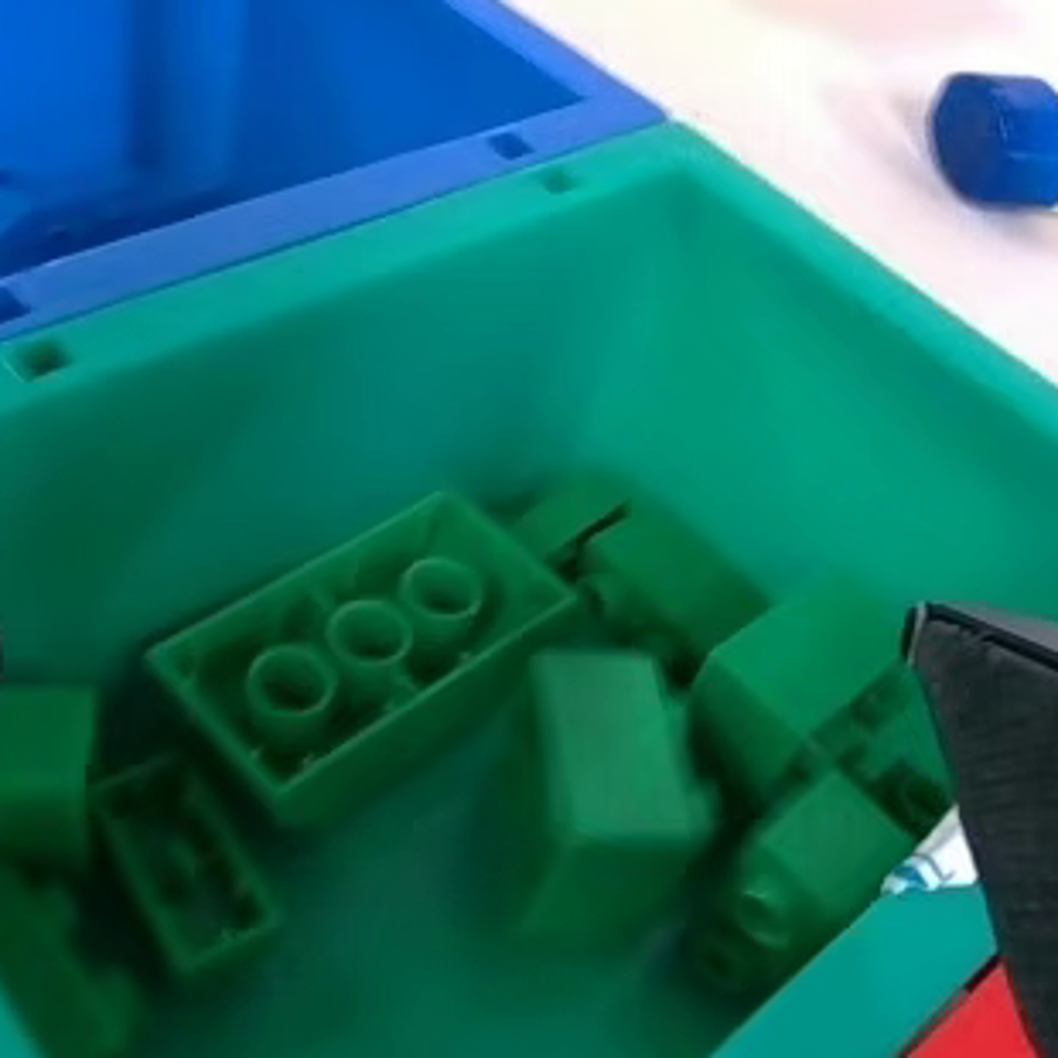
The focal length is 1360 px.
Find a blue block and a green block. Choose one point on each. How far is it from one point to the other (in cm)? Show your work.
Blue block: pixel (220, 69), depth: about 27.9 cm
Green block: pixel (203, 902), depth: about 18.0 cm
Difference in the image plane: about 14.6 cm
Depth difference = 27.9 - 18.0 = 9.9 cm
Distance = sqrt(difference in the image plane^2 + depth difference^2) = sqrt(14.6^2 + 9.9^2) = 17.6 cm
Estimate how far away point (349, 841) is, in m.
0.203
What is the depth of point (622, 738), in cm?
19.1
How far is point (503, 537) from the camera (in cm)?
21.6
